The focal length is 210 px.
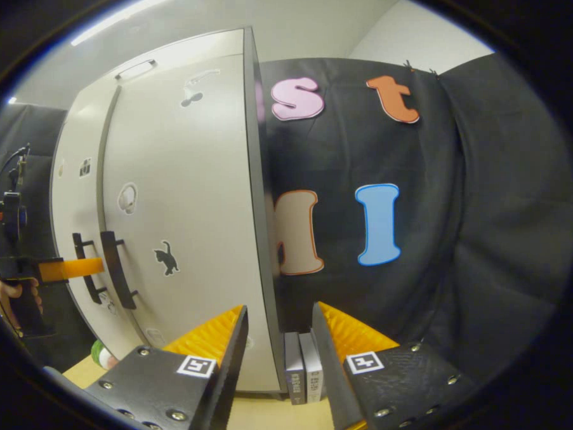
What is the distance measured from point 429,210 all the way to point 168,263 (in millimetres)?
767

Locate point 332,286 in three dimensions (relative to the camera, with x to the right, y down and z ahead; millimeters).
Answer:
(156, 270, 636)

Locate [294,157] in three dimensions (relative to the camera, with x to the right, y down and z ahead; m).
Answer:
(0.027, -0.204, 0.619)

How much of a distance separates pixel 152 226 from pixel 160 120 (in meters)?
0.20

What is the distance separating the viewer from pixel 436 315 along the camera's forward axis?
621mm

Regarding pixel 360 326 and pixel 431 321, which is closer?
pixel 360 326

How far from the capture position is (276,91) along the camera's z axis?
625mm

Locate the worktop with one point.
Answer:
(264, 427)

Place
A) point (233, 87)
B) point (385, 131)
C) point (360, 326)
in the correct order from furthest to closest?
1. point (385, 131)
2. point (233, 87)
3. point (360, 326)

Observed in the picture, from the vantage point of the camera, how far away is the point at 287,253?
64.1cm

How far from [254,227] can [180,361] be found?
0.21 metres

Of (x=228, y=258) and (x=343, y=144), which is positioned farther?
(x=343, y=144)

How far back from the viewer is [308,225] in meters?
0.63

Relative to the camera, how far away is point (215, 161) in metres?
0.26

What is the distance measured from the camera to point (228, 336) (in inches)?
3.59

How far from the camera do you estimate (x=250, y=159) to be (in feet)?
0.84

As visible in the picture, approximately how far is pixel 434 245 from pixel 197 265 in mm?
755

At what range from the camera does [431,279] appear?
0.61 meters
